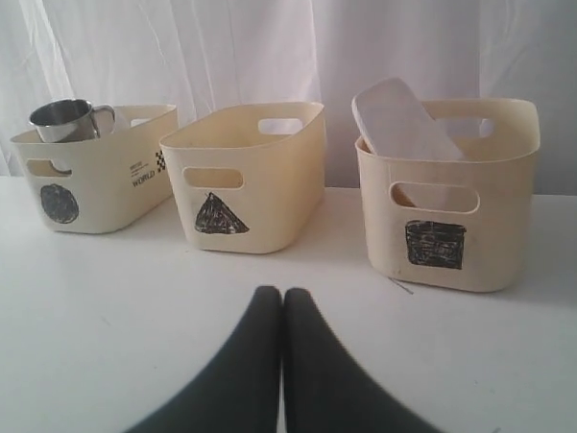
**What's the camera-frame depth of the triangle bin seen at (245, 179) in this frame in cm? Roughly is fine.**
Approximately 54 cm

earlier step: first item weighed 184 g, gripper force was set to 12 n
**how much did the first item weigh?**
184 g

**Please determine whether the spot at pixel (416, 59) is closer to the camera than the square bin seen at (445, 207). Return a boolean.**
False

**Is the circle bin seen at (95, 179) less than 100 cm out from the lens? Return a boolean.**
True

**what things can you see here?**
three cream bins, a metal mug, a white plastic panel, a white table, a dark gripper

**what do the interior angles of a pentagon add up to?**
the interior angles of a pentagon add up to 540 degrees.

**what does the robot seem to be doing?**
probably sorting objects into containers

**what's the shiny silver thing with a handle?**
a metal mug

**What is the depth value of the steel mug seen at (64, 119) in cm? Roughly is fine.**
Approximately 68 cm

